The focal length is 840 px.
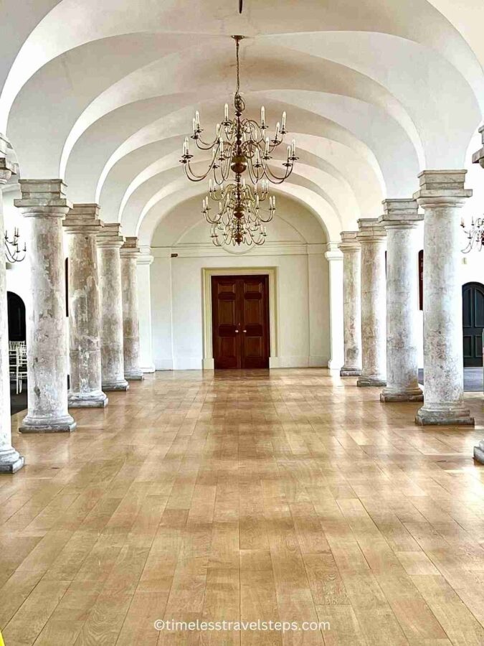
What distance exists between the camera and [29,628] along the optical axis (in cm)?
404

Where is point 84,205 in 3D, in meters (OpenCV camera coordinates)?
(-2.48, -1.85, 13.21)

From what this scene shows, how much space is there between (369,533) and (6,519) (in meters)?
2.69

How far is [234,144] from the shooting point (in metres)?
10.4

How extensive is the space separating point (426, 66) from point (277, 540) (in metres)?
6.51

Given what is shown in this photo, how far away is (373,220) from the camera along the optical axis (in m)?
16.2

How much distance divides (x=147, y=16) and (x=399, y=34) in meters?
2.54

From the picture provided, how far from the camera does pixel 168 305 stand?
76.8ft

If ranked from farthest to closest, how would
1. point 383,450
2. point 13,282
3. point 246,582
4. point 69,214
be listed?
point 13,282, point 69,214, point 383,450, point 246,582

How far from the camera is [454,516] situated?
6.09 m

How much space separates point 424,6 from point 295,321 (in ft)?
52.7

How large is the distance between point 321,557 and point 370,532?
0.66 metres

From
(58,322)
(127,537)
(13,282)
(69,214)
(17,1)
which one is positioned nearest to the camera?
(127,537)

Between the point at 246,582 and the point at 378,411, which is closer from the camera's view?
the point at 246,582

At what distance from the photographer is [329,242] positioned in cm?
2198

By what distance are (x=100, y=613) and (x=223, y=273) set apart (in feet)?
64.4

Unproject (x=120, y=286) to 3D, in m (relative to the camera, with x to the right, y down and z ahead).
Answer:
(-2.41, -0.73, 16.56)

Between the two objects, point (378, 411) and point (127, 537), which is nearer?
point (127, 537)

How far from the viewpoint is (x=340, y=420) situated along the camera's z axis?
1156 centimetres

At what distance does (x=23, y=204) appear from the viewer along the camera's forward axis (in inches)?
418

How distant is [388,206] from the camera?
13117 millimetres

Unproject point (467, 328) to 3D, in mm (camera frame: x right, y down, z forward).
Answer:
(6068, 145, 22625)

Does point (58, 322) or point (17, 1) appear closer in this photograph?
point (17, 1)
